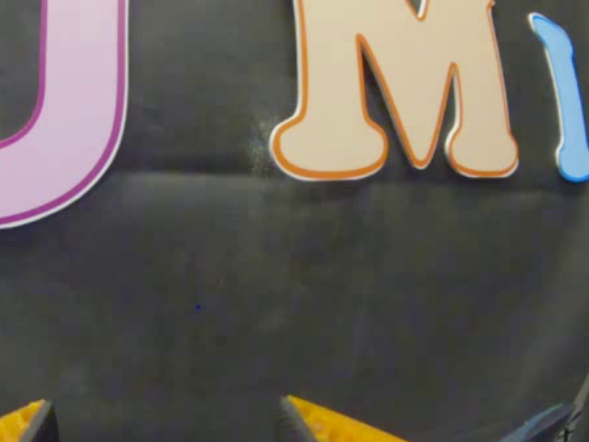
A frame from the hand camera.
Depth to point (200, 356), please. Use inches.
12.0 inches.
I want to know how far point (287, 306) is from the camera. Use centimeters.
32.9 centimeters.
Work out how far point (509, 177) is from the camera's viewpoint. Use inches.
17.0 inches.
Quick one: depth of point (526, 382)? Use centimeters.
50.2 centimeters.
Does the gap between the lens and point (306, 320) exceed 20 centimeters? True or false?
True.
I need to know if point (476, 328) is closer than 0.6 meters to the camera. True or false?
True.
